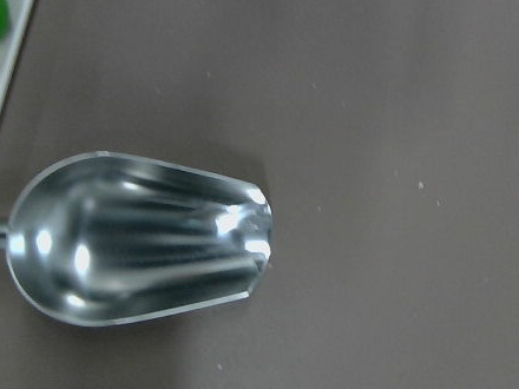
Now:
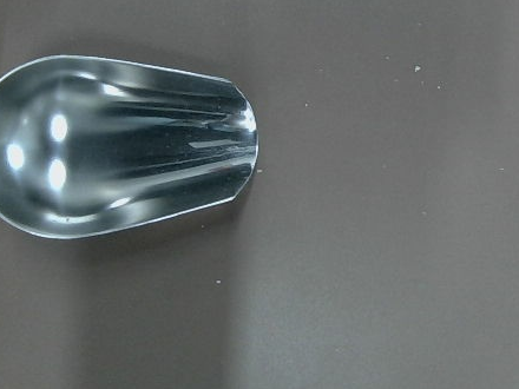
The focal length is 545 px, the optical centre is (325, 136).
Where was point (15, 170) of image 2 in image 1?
[43, 253]
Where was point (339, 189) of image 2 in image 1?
[339, 288]
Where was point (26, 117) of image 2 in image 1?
[59, 207]
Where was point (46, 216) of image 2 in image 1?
[68, 300]
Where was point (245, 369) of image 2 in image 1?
out of view
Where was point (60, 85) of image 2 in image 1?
[97, 179]
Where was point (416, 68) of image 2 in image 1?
[421, 185]
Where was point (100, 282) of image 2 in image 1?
[107, 360]
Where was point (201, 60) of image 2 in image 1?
[225, 160]
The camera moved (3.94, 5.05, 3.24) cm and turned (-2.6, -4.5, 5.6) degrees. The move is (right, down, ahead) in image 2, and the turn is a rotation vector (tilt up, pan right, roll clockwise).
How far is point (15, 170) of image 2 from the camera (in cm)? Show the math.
In image 1: (43, 253)
Lens distortion: small
With the camera's turn undone = (43, 253) rotated by (2.6, 4.5, -5.6) degrees = (108, 247)
Shift in x = 108 − 15 = 93 px
Pixels from centre = 108 − 325 = -217 px
Depth = (focal length × move right − pixels from centre × move ahead) / shift = (545 × 3.94 − (-217) × 3.24) / 93 = (2147.3 − (-703.08)) / 93 = 2850.38 / 93 = 30.6 cm
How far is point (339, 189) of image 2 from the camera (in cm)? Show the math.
In image 1: (339, 288)
Lens distortion: small
With the camera's turn undone = (339, 288) rotated by (2.6, 4.5, -5.6) degrees = (395, 258)
Shift in y = 258 − 189 = 69 px
Pixels from centre = 258 − 136 = 122 px
Depth = (focal length × move down − pixels from centre × move ahead) / shift = (545 × 5.05 − 122 × 3.24) / 69 = (2752.25 − 395.28) / 69 = 2356.97 / 69 = 34.2 cm
